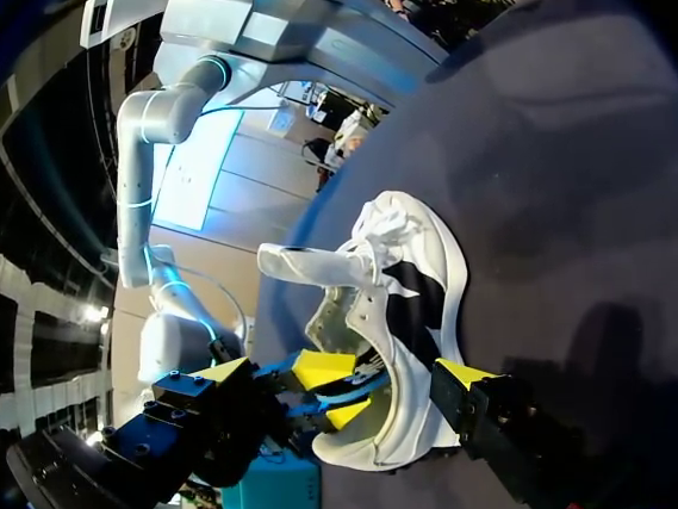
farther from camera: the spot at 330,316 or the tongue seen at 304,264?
spot at 330,316

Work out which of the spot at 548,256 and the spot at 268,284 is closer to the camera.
spot at 548,256

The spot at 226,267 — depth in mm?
2093

